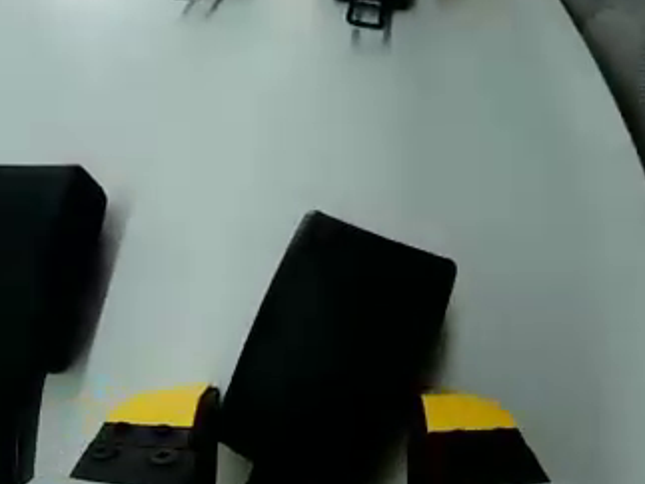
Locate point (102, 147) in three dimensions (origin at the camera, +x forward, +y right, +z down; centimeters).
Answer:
(16.9, -9.9, -4.1)

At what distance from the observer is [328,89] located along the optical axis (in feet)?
0.61

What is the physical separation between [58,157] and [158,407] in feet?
0.45

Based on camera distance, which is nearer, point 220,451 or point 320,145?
point 220,451

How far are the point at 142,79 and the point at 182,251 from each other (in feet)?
0.33

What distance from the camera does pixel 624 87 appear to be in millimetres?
206

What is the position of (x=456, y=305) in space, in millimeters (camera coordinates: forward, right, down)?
(144, 47, 23)

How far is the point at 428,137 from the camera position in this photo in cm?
17.6

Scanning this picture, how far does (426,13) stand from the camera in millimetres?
219

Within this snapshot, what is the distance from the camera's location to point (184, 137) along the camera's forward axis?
0.17 m

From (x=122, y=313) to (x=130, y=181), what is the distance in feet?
0.19

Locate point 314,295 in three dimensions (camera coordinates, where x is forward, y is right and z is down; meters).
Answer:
(0.112, -0.002, 0.014)

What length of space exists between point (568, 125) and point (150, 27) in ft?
0.78

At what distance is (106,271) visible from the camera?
0.472ft

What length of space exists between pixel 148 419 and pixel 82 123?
153 mm

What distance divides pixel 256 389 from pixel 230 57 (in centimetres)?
16.3

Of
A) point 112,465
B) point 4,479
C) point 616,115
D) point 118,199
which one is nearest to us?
point 112,465

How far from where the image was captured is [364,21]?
0.21 meters

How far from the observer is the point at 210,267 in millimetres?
147

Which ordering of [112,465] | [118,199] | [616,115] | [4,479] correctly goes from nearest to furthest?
[112,465]
[4,479]
[118,199]
[616,115]

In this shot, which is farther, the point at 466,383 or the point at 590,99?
the point at 590,99

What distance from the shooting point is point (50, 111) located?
179 millimetres

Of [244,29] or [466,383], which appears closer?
[466,383]
